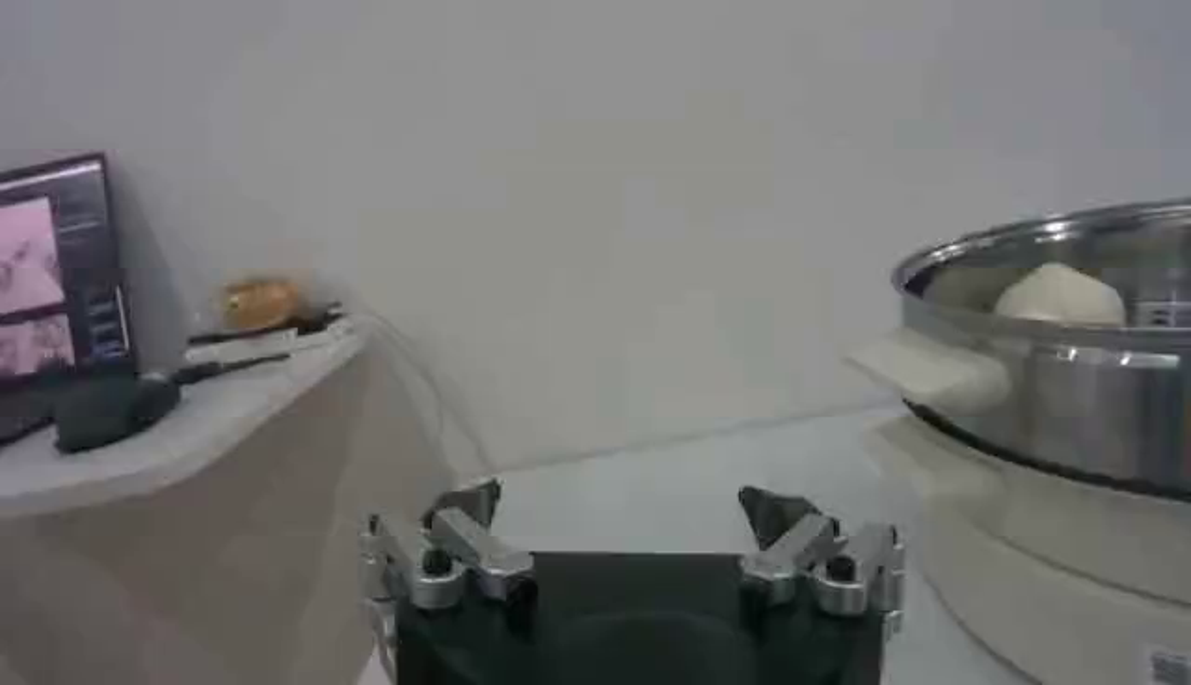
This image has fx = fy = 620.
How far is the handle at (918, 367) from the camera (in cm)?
33.3
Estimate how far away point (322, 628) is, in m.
0.838
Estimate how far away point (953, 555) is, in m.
0.383
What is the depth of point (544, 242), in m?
0.696
